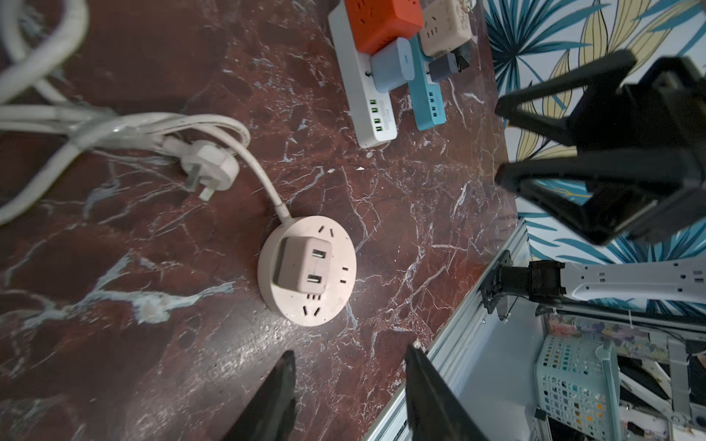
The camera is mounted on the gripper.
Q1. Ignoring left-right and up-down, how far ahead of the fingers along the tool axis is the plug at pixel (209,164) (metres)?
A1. 0.116 m

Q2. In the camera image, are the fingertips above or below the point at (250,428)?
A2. Above

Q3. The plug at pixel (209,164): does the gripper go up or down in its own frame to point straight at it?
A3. Up

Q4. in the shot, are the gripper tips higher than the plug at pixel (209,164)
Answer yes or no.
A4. No

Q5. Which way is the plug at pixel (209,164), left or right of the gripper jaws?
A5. Left

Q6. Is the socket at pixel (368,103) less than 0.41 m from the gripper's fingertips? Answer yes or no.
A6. Yes

